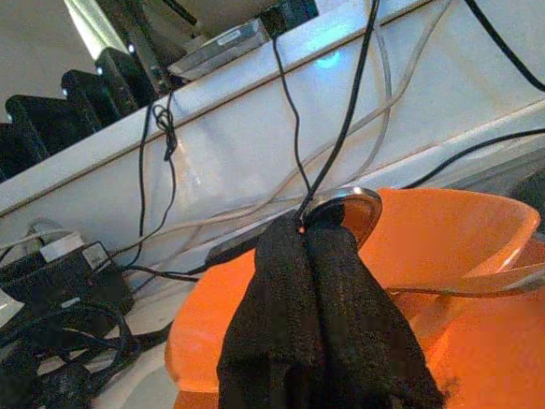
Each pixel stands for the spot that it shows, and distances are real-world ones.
Going straight from the spot at [484, 167] to the spot at [172, 151] covers 35.6 centimetres.
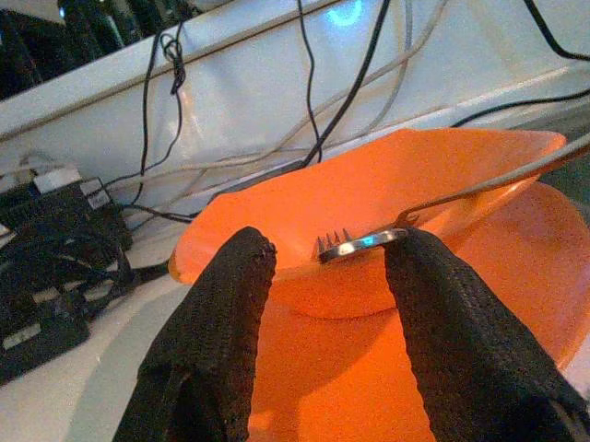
Going straight from the spot at [479, 32] to the metal fork at [370, 240] covers 45.8 centimetres.
